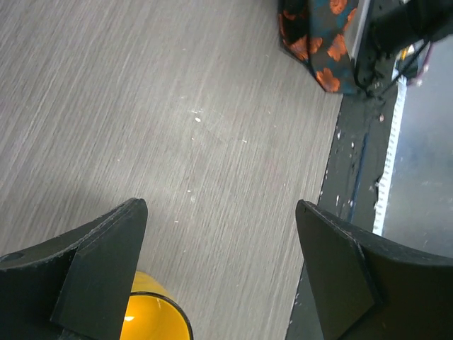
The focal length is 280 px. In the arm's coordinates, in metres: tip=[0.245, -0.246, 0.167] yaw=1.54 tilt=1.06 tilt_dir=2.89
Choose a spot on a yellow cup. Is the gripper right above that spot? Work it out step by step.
Yellow cup: pixel (153, 318)
Going straight down, the gripper lands at: (166, 208)
Gap right in the image ≈ -0.010 m
Gap up in the image ≈ -0.107 m
Image right, in the arm's axes = (cos(yaw), sin(yaw)) = (cos(1.54), sin(1.54)) = (0.031, 1.000)
Image up, in the arm's axes = (-sin(yaw), cos(yaw)) = (-1.000, 0.031)
Move = gap right · image right + gap up · image up = -0.010 · (0.031, 1.000) + (-0.107) · (-1.000, 0.031) = (0.107, -0.013) m
Target = tip + move = (0.245, -0.246) + (0.107, -0.013) = (0.352, -0.259) m
Length of the move = √(0.107² + (-0.013)²) = 0.108 m
Lined up (within 0.02 m)? 0.108 ≥ 0.02, so no
